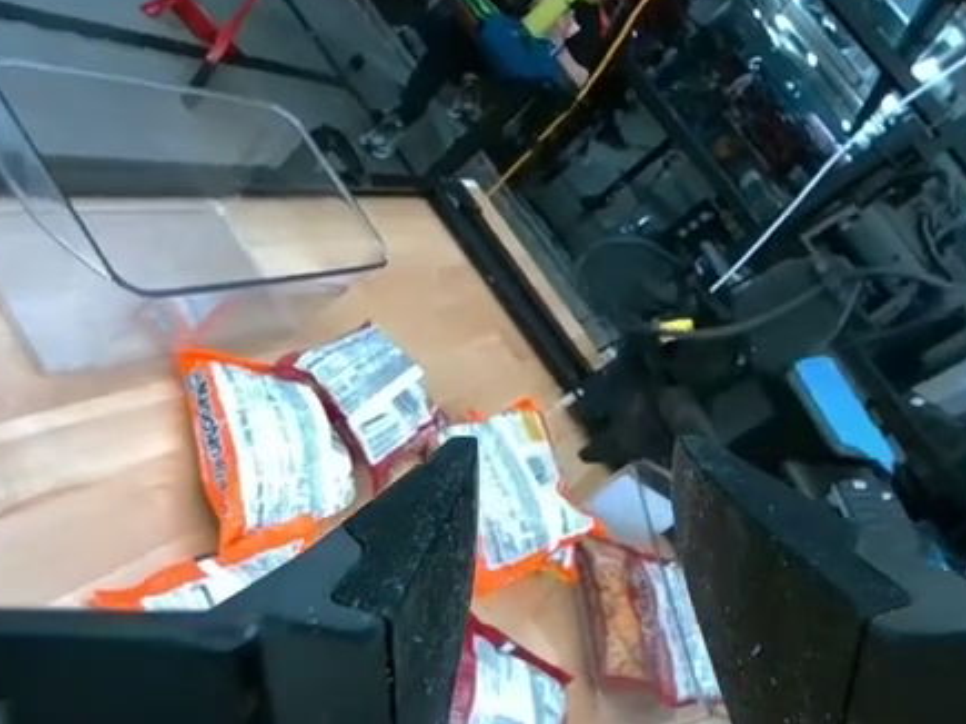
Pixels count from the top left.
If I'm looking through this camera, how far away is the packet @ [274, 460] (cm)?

42.6 cm.

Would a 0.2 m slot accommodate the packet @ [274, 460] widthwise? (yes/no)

Yes.

